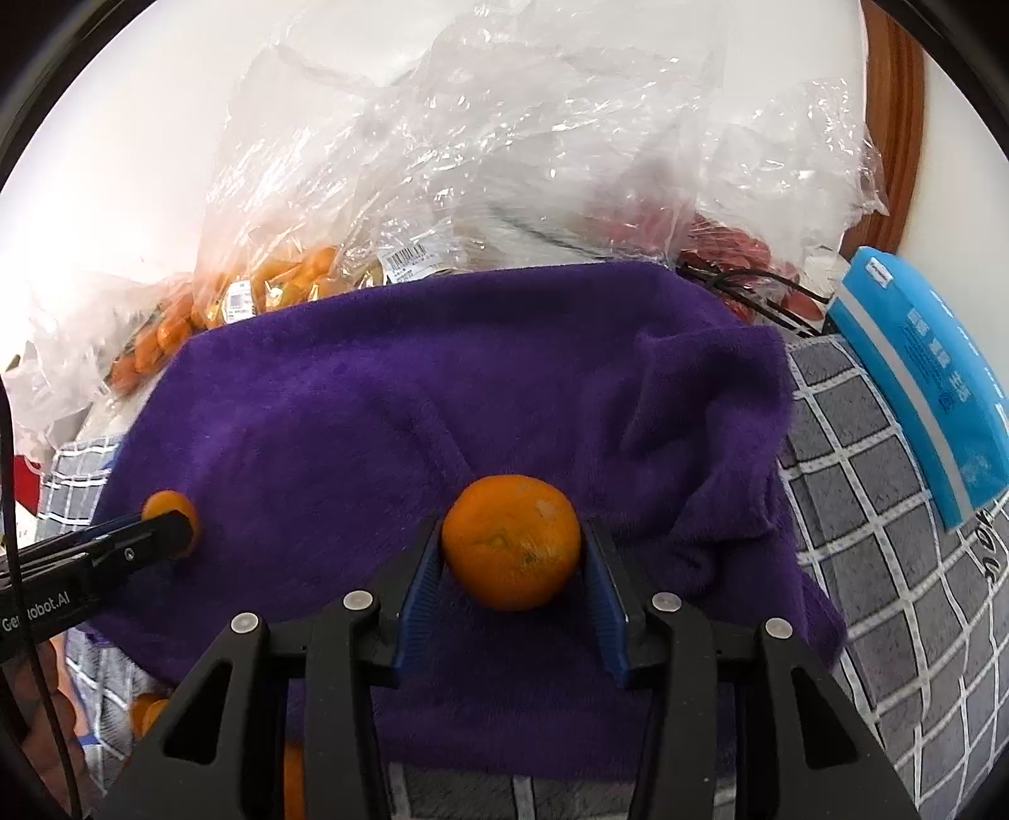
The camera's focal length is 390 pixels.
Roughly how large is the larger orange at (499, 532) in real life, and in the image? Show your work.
Actual size ≈ 3.8 cm
Edges: (456, 500), (567, 582)
Size in the image = sqrt((567 - 456)^2 + (582 - 500)^2) = 138 px
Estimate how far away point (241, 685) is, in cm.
4.4
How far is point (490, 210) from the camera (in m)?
0.193
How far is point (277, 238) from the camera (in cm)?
23.1
